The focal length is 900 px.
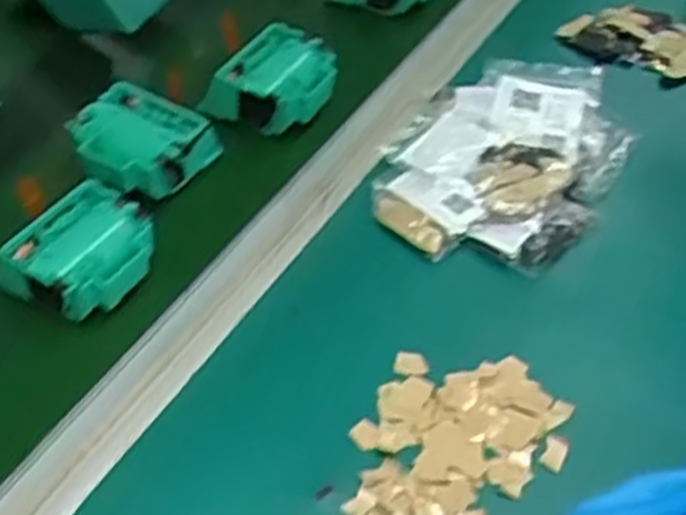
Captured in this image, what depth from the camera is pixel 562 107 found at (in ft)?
2.136

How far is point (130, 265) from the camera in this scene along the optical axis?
0.495 metres

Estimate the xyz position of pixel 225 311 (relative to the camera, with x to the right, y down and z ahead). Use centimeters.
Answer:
(-7.4, 3.4, 56.5)

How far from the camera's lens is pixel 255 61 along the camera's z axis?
0.640 m

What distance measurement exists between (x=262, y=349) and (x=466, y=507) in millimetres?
148

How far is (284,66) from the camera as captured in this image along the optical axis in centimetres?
65.1

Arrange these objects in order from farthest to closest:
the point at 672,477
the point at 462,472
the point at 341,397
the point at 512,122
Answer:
the point at 512,122 > the point at 341,397 > the point at 462,472 > the point at 672,477

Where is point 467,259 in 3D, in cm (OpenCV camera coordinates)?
(7.5, 0.2, 55.6)

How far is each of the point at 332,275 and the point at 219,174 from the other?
0.120 metres

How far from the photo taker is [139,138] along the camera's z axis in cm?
56.5

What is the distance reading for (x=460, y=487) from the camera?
461mm

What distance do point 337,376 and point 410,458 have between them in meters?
0.093

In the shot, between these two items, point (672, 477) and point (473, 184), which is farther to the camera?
point (473, 184)

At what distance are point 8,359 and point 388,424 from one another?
25.5 cm

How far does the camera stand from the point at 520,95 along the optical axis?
2.133 ft

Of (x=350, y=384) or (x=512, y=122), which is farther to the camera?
(x=512, y=122)

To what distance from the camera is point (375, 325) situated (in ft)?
1.828

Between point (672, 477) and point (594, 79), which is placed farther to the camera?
point (594, 79)

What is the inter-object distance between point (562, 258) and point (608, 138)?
0.353 feet

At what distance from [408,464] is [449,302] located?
5.48 inches

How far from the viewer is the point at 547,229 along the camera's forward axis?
576mm

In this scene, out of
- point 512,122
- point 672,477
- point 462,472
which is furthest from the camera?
point 512,122

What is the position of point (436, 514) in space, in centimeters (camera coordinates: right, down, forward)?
(4.6, 12.7, 44.5)
